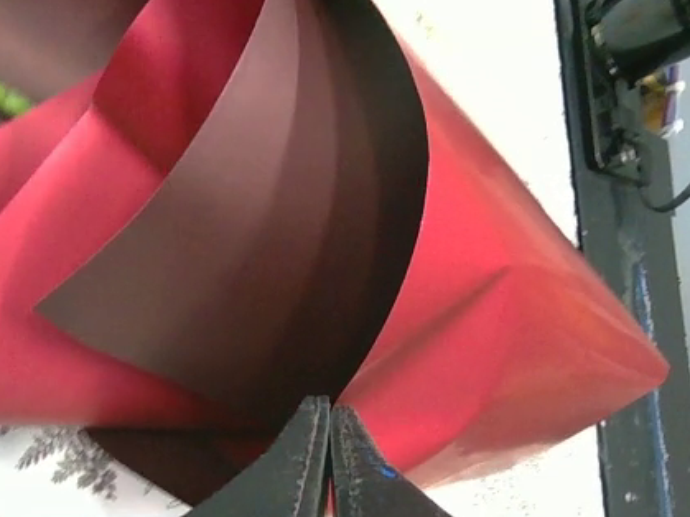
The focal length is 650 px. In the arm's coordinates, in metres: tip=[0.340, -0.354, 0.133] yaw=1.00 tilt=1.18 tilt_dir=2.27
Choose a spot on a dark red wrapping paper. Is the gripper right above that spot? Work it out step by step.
Dark red wrapping paper: at (246, 216)
Where the gripper would land: (169, 435)
Error right in the picture ≈ -0.014 m, ignoring height (the point only appears right of the landing spot because of the viewpoint)
Error up in the picture ≈ 0.052 m
Picture right, in the arm's axes = (cos(yaw), sin(yaw)) = (cos(1.00), sin(1.00)) = (0.540, 0.841)
Picture up, in the arm's axes = (-sin(yaw), cos(yaw)) = (-0.841, 0.540)
Move = error right × picture right + error up × picture up = -0.014 × (0.540, 0.841) + 0.052 × (-0.841, 0.540) = (-0.051, 0.016) m
Target = tip + move = (0.340, -0.354) + (-0.051, 0.016) = (0.289, -0.338) m
Length of the move = √((-0.051)² + 0.016²) = 0.053 m
Lined up (within 0.02 m)? 0.053 ≥ 0.02, so no
